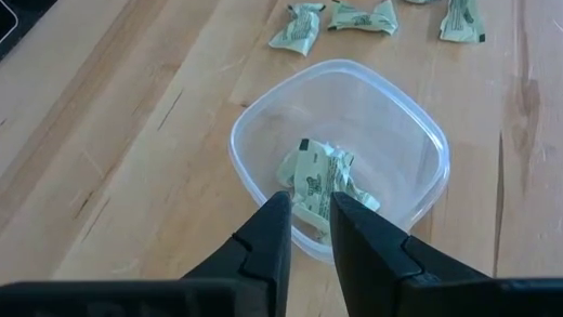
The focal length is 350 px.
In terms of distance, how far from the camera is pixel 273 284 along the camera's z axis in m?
0.065

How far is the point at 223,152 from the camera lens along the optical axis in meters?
0.220

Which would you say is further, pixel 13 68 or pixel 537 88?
pixel 13 68

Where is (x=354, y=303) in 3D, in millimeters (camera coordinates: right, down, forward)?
(17, 34, 82)

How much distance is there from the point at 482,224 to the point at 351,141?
8.3 cm

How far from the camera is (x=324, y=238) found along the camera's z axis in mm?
185

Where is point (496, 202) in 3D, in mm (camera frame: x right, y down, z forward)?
(119, 25, 195)

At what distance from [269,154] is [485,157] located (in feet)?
0.421

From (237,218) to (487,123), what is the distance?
0.164 m

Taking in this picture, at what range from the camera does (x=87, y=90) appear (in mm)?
249

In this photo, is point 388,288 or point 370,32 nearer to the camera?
point 388,288

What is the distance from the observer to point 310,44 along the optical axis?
0.254 m

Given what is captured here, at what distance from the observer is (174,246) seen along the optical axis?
19.4cm

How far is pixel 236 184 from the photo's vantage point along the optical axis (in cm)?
20.9

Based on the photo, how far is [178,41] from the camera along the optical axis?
0.267 meters

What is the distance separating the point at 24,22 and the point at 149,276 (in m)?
0.234

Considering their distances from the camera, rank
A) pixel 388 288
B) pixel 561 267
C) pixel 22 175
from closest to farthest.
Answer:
1. pixel 388 288
2. pixel 561 267
3. pixel 22 175

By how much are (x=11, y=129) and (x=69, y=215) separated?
8.5 centimetres

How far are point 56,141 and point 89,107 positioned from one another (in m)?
0.030

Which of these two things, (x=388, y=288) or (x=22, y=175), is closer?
(x=388, y=288)

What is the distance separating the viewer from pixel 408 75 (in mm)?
239

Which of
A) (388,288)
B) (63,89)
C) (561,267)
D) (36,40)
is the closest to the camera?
(388,288)

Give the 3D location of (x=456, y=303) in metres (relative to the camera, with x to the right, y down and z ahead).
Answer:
(0.021, 0.017, 0.042)
